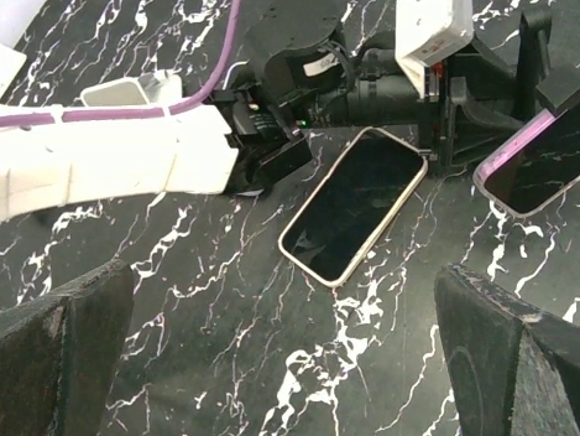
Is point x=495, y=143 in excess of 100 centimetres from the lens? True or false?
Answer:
False.
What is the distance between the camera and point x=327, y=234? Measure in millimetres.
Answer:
496 millimetres.
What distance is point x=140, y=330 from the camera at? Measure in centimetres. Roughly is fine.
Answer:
54 centimetres.
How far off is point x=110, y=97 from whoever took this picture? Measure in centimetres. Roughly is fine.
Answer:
53 centimetres.
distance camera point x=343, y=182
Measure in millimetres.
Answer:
510 millimetres.
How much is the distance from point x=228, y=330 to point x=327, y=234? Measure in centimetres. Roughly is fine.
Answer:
13 centimetres.
